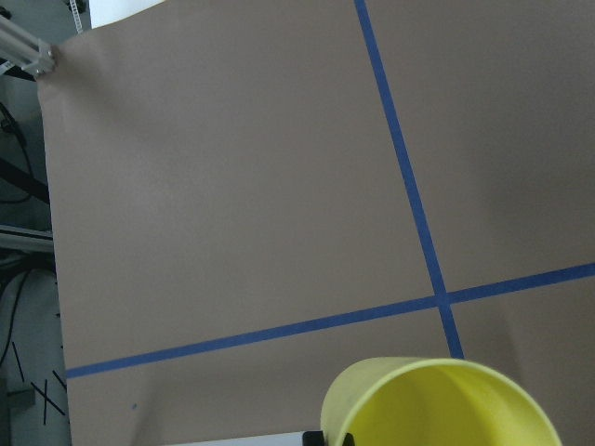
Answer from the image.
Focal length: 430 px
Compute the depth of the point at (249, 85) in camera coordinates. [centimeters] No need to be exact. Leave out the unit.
46
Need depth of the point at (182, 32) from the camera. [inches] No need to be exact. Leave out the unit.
19
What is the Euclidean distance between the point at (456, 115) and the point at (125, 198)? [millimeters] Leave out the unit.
350
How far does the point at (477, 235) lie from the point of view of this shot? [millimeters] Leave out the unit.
371
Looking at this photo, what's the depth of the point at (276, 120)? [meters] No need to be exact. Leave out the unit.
0.44
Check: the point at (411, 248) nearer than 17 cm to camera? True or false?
false
